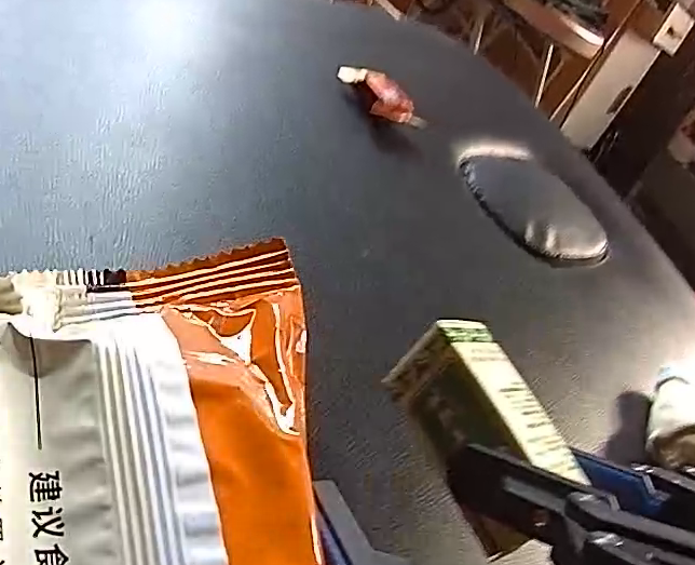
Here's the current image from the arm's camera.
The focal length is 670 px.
Query: So is pixel (638, 145) further from the camera than 200cm, would you say?
Result: Yep
Query: Depth of pixel (460, 94) from the viewer? In centimetres, please. Roughly is fine. Answer in a sentence.
Result: It's 58cm away.
Query: What's the spatial distance between pixel (273, 63) and pixel (449, 139)? In centimetres, please. Roughly is fine. Answer in a sentence.
Result: It's about 14cm.
Query: What distance separates pixel (172, 556) from the camera? In centimetres, please. Roughly is fine. Tell me briefly.
Result: 8cm.
Query: Need depth of pixel (465, 250) from the camera. In centimetres, please. Roughly is fine. Answer in a sentence.
Result: The camera is 39cm from pixel (465, 250).
Query: How far away from the viewer does pixel (474, 211) sit? In centimetres, please. Roughly is fine. Answer in a sentence.
Result: Its depth is about 43cm.
